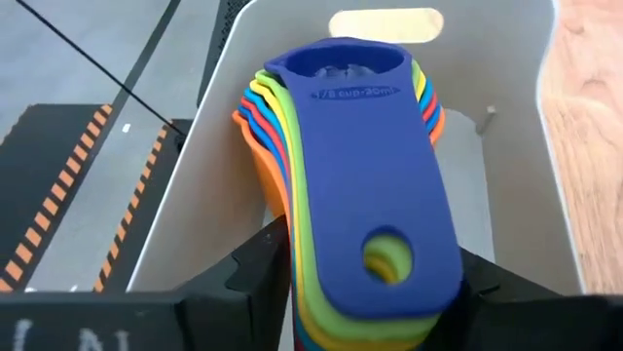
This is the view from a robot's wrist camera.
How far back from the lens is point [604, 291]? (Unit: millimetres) 142
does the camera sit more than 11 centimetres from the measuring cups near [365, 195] no
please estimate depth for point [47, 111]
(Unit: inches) 54.3
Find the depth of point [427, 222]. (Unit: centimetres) 7.6
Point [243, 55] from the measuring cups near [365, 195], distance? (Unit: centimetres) 9.0
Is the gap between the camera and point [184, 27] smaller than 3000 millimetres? yes
